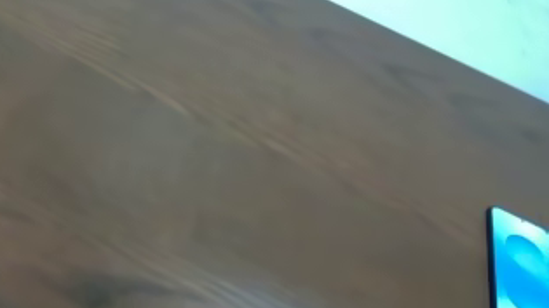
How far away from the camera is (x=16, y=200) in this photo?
1.338 ft

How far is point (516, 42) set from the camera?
2.660 feet

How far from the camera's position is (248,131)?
22.34 inches

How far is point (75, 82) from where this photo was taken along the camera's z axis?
512 millimetres

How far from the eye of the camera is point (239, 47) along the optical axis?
65.1 cm

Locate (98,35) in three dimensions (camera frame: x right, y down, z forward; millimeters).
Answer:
(-183, -123, 566)

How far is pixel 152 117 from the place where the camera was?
20.58 inches

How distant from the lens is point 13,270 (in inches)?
14.72

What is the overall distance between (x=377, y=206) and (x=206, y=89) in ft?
0.68

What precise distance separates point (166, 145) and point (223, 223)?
0.300 feet

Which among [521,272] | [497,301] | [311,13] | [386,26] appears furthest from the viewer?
[386,26]

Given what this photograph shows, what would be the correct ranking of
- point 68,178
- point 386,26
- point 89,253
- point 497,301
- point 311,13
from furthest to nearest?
point 386,26 → point 311,13 → point 497,301 → point 68,178 → point 89,253

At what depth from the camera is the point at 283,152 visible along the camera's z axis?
0.57 m

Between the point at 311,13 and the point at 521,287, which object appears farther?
the point at 311,13

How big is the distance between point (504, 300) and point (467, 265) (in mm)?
43

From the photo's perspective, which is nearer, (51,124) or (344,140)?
(51,124)

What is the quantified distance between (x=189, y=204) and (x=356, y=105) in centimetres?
27.4

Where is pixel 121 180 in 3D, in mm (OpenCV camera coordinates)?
(-130, 22, 463)

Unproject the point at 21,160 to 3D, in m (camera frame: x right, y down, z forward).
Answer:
(-0.204, 0.006, 0.432)

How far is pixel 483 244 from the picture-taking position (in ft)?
1.98

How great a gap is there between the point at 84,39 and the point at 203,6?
0.17 m

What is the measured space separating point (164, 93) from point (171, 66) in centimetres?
4.1

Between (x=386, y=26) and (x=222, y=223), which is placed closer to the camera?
(x=222, y=223)
